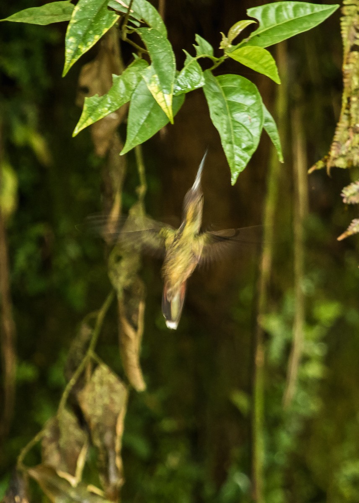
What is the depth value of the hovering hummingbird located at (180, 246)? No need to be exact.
19 inches
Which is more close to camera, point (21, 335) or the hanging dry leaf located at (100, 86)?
the hanging dry leaf located at (100, 86)
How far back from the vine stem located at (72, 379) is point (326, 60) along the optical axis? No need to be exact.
6 inches
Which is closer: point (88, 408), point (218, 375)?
point (88, 408)
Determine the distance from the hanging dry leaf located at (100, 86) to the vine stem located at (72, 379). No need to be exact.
9 inches
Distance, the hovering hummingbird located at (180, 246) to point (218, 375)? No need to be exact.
16 inches
